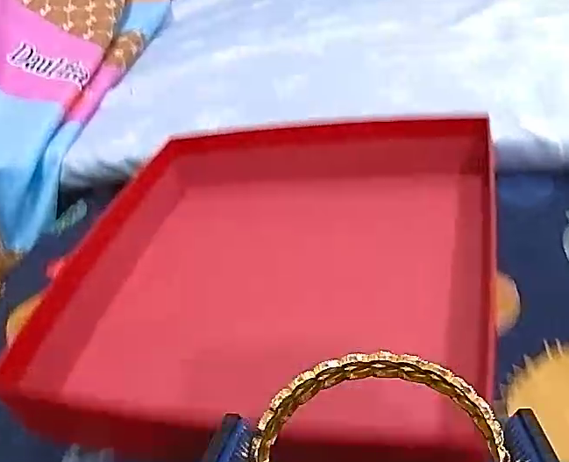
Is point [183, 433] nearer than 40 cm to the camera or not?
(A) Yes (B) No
A
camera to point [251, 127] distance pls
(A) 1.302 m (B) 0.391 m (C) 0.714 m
B
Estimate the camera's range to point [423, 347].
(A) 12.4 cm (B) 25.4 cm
B
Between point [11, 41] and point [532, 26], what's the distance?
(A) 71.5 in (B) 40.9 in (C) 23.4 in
C
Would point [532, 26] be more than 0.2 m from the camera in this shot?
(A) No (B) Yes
B
